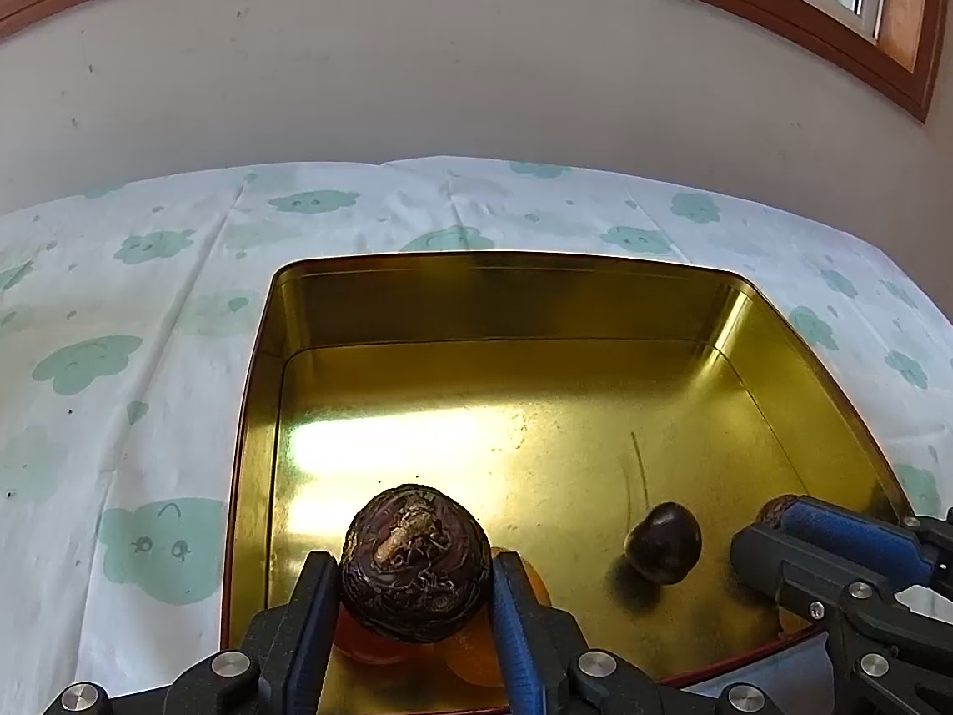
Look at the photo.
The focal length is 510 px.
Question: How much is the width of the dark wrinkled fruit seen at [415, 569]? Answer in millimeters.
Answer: 34 millimeters

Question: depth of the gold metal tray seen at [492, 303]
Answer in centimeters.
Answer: 22.9 centimeters

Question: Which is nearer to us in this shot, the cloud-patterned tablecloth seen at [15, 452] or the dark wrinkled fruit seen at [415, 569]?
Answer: the dark wrinkled fruit

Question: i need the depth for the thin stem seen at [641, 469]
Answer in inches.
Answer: 7.8 inches

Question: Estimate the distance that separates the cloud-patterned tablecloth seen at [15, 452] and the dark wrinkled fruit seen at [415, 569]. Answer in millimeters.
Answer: 210 millimeters

